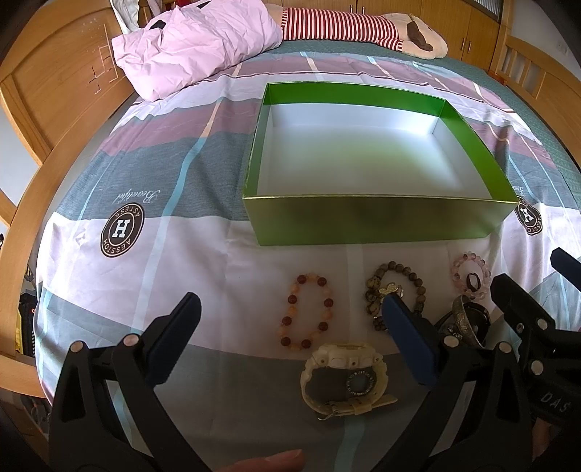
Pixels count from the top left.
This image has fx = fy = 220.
am i right that the spot at pixel <344, 275> is further from camera than the spot at pixel <420, 335>
(Y/N)
=> Y
How far back from the lens is the spot at pixel <425, 274>?
=> 7.3 inches
How far are the spot at pixel <234, 149> and the spot at pixel <232, 347> from each other?
=> 9.7 inches
Estimate, in the real 3D scene, the distance from the spot at pixel <344, 275> to the spot at pixel <383, 72>.
=> 23.0 inches
Could you estimate how far the spot at pixel <232, 347> is from the camera?
=> 6.5 inches
quick q: the spot at pixel <331, 131> farther from cam than the spot at pixel <383, 72>? (Y/N)
=> N
does the spot at pixel <234, 149> exceed 9 inches in distance from the camera
(Y/N)
=> Y
